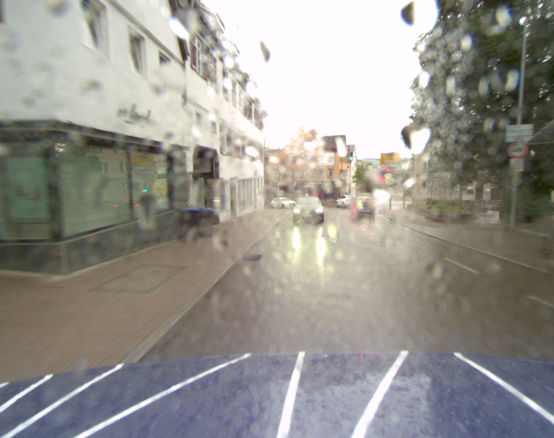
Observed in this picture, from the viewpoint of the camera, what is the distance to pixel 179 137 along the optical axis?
1033 cm

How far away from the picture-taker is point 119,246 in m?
7.43

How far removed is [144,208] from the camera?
8.94 metres

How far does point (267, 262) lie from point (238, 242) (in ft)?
11.4

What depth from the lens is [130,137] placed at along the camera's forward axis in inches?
303

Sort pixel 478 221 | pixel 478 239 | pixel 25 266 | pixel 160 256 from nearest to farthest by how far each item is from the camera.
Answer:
pixel 25 266 < pixel 160 256 < pixel 478 239 < pixel 478 221

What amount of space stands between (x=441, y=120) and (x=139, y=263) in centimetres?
1381

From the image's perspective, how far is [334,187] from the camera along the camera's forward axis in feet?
188

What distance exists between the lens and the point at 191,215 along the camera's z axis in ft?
32.6

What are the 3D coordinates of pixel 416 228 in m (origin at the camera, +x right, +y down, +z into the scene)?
(6.83, 0.47, 14.26)

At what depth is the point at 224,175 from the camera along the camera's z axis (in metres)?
16.3

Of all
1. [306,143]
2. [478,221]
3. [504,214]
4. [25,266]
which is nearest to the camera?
[25,266]

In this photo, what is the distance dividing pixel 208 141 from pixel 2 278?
9196 millimetres

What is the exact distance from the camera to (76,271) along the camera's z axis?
20.2 feet

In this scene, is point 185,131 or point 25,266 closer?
point 25,266

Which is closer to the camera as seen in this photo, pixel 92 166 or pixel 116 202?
pixel 92 166

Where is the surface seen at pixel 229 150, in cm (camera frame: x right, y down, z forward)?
(-262, -392, 1725)

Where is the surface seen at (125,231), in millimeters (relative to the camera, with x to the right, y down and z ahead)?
(-3591, 277, 7660)

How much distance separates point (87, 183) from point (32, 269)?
1.92 meters

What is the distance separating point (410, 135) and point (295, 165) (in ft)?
133

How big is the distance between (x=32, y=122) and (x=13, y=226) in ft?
15.7

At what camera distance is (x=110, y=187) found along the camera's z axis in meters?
7.44
